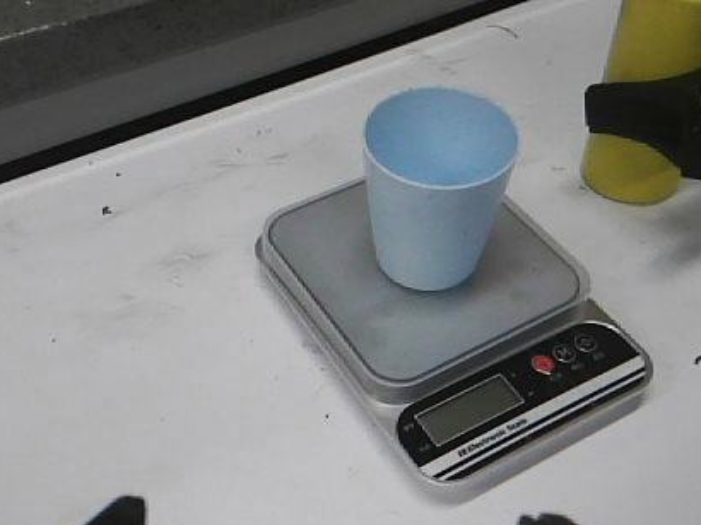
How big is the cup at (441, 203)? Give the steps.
True span ≈ 10.1 cm
Endpoints: (441, 88), (441, 289)
Apparent span = 289 - 88 = 201 px
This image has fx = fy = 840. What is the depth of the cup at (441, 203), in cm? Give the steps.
Distance from the camera = focal length * true span / apparent span = 840 * 10.1 / 201 = 42.2 cm
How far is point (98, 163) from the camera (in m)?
0.573
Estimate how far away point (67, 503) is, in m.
0.414
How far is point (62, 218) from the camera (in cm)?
53.9
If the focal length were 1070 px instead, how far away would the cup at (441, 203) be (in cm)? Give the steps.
Distance from the camera = focal length * true span / apparent span = 1070 * 10.1 / 201 = 53.8 cm
